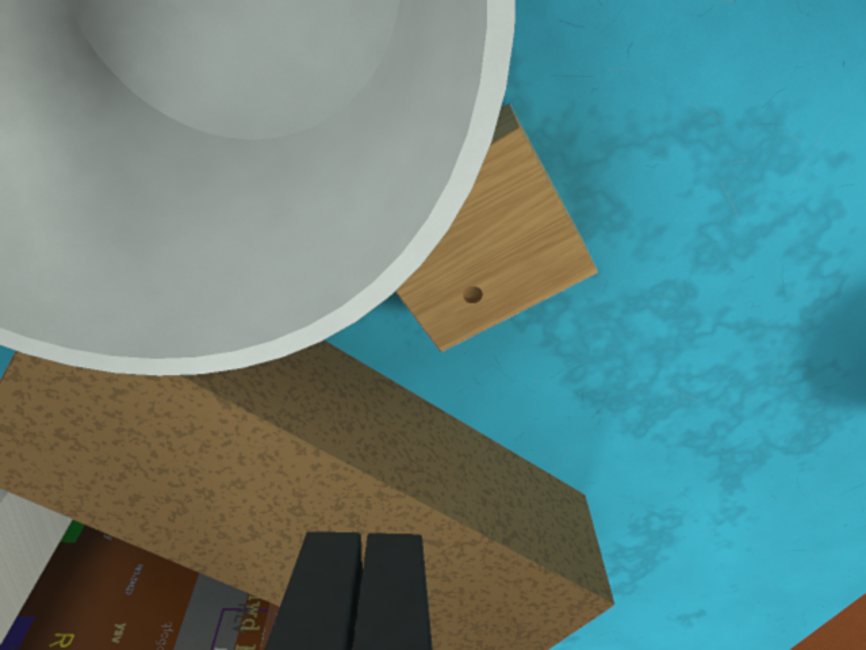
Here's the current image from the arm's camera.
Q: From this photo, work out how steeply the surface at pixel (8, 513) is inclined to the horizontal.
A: approximately 90 deg
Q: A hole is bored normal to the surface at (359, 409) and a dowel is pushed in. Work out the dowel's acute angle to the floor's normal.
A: approximately 90 deg
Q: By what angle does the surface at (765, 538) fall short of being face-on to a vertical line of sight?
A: approximately 0 deg
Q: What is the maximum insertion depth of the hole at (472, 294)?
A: approximately 3 mm
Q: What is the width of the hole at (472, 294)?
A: approximately 7 mm
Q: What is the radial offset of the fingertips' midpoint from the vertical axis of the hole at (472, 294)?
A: approximately 34 mm
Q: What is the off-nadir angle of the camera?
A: approximately 33 deg
